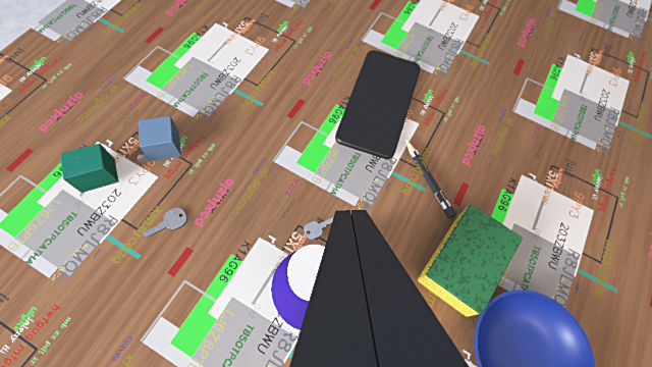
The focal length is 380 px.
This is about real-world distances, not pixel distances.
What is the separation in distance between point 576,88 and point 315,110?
1.185ft

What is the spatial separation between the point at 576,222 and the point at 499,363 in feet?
0.62

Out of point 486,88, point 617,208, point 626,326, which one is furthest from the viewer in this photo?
point 486,88

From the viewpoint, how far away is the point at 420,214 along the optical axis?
0.43 m

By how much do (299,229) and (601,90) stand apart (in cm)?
45.9

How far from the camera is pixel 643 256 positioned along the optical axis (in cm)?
42.2

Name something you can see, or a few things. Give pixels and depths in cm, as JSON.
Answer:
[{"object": "cube", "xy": [159, 139], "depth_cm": 40.9}, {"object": "bowl", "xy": [530, 333], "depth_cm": 37.7}, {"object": "phone", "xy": [378, 105], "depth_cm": 47.7}, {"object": "sponge", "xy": [471, 261], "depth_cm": 37.2}, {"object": "bottle", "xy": [299, 281], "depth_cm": 21.1}, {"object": "key", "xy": [316, 228], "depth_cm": 41.0}]

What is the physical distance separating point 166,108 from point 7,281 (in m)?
0.24

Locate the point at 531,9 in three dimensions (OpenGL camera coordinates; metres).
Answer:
(0.315, 0.266, -0.580)

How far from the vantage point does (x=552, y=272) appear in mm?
408

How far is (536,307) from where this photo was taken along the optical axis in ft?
1.24

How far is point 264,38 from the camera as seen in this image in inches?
20.62

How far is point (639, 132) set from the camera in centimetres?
49.4

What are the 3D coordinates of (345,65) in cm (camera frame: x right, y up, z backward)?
(2.7, 15.9, -51.2)

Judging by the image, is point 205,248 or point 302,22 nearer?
point 205,248

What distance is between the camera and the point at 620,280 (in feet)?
1.34

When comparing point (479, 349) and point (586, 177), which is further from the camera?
point (586, 177)

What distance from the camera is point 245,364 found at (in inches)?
13.94
